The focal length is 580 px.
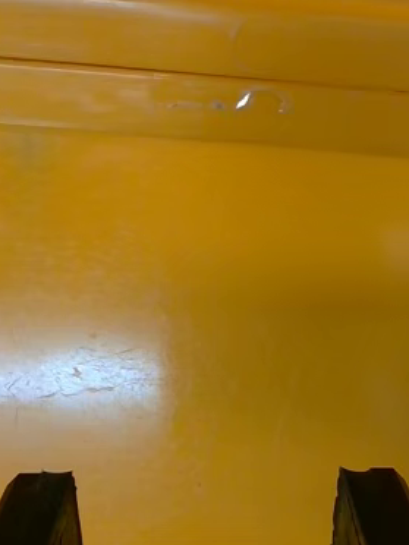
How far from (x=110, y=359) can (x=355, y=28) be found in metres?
0.16

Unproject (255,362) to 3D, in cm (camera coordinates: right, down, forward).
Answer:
(2.1, 3.6, 23.6)

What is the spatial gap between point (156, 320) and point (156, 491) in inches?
3.58

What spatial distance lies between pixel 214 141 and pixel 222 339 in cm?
11.5

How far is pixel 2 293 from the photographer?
8.71 inches

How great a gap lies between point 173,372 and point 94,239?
0.215 ft

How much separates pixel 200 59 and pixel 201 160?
0.244 ft

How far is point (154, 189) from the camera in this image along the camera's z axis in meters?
0.20

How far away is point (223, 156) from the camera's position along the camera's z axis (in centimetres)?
19.6

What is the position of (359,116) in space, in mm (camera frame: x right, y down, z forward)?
(35, -36, 128)

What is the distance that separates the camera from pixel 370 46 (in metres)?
0.12

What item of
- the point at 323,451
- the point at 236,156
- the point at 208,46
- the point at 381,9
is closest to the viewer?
the point at 208,46

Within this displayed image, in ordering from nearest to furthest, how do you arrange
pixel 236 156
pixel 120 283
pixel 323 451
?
pixel 236 156
pixel 120 283
pixel 323 451

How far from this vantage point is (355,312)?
22.5cm

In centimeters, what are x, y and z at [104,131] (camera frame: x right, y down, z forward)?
(-2.3, -3.3, 13.1)

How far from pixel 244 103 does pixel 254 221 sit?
3.29 inches

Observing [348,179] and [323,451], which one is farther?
[323,451]

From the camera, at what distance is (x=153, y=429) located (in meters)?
0.25

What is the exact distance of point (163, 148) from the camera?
195 millimetres

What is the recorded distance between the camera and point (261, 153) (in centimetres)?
19.5

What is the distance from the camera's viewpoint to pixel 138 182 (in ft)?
0.66

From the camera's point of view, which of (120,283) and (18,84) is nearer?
(18,84)

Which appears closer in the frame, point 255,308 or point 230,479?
point 255,308
